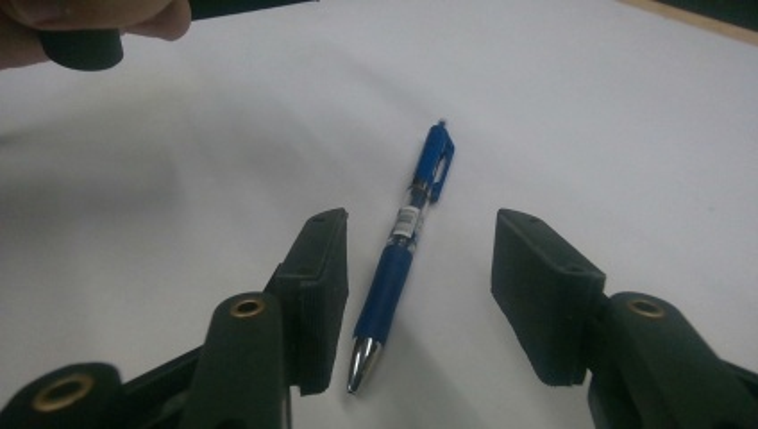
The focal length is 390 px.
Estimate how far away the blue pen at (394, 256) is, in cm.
14.8
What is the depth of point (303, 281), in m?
0.061
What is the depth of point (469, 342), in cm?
13.2
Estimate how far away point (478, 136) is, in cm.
21.5
